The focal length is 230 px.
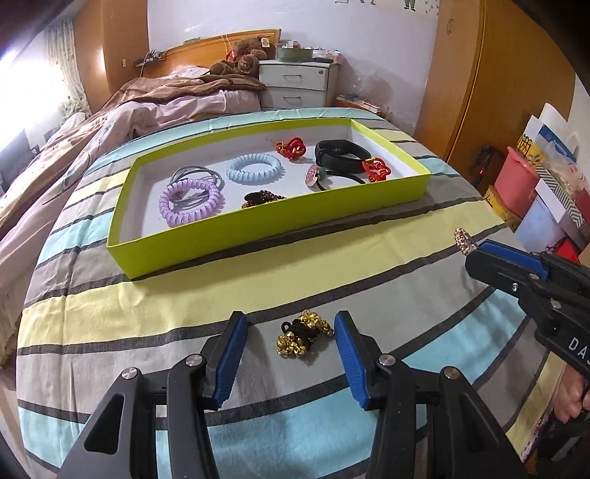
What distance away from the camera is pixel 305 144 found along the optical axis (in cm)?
26.2

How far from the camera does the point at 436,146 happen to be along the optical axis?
2.742 feet

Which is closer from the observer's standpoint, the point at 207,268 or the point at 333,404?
the point at 333,404

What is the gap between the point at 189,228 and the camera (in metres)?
0.126

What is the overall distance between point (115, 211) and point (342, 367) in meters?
0.191

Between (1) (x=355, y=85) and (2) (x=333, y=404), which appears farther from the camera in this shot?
(1) (x=355, y=85)

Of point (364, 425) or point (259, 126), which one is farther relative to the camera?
point (259, 126)

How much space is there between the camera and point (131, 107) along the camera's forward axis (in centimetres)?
48.0

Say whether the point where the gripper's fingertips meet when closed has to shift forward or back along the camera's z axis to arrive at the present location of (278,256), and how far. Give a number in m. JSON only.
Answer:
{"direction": "forward", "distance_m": 0.024}

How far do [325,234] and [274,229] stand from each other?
0.039m

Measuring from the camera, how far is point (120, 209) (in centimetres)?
14.3

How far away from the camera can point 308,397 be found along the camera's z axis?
3.93 inches

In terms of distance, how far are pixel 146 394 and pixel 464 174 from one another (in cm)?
113.1

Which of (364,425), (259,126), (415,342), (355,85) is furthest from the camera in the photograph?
(355,85)

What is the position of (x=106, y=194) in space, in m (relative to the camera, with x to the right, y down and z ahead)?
(-0.232, -0.079, 0.204)

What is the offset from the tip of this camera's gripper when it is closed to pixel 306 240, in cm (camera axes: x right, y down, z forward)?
(1.0, -4.7, 3.4)

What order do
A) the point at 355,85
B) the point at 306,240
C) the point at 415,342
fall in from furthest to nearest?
the point at 355,85 → the point at 306,240 → the point at 415,342

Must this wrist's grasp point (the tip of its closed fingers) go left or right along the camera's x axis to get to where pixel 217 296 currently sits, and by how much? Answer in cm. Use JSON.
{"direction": "left", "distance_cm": 4.6}

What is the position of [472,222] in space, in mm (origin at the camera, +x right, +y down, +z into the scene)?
(200, -40, 192)

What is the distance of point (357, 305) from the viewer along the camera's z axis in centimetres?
13.4

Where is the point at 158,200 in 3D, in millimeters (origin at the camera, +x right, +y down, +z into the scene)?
(-132, -56, 190)

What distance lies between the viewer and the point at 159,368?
10.2 cm

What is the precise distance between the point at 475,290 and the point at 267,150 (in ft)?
0.857

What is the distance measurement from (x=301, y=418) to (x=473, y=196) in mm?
320

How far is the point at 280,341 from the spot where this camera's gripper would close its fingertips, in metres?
0.022

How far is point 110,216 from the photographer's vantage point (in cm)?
17.8
